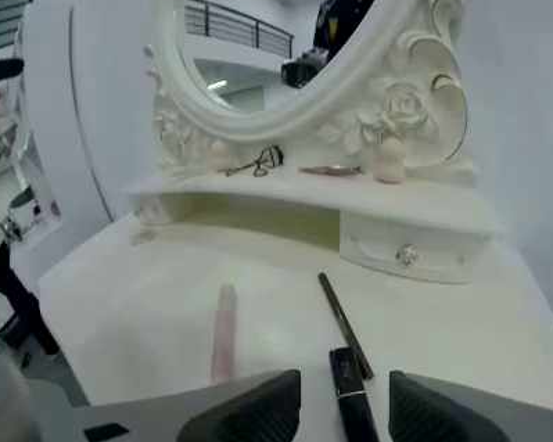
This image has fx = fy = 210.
Q: Tell me how far into the scene pixel column 343, row 395 sits, measured from the camera.
A: 10.4 cm
Q: Is the thin black pencil seen at column 343, row 323 more than 10 cm from where the picture was taken? (Y/N)
A: Y
Q: Guess how far the short black lipstick tube seen at column 354, row 412 is from the lens.
A: 9.3 cm
Q: what is distance of the pink tube seen at column 225, row 334 to the camera
A: 18.9 cm
Q: Say whether the knob seen at column 408, row 254 is located less than 40 cm from the camera that shot this. (Y/N)
A: Y
Q: depth of pixel column 294, row 230
A: 35.5 cm
Q: Which one is deeper in the image, pixel column 445, row 327 or pixel column 437, row 140?
A: pixel column 437, row 140
